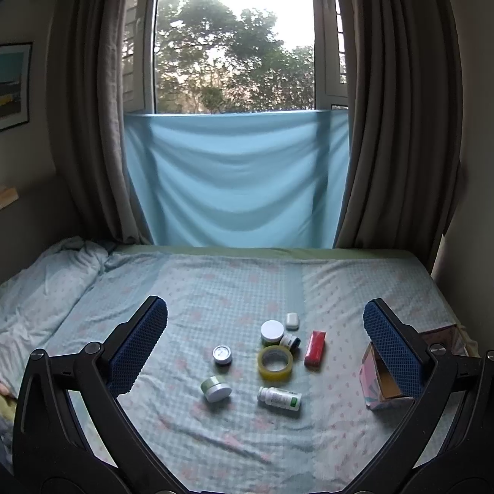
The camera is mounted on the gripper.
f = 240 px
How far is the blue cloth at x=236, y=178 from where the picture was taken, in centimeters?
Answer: 118.4 cm
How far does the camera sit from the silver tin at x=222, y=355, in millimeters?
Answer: 582 mm
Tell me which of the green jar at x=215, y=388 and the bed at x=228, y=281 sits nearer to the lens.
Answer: the green jar
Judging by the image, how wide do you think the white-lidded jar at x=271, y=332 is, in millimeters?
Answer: 68 mm
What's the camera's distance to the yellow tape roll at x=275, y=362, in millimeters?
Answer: 598 mm
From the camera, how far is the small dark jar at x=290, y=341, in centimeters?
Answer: 60.9 cm
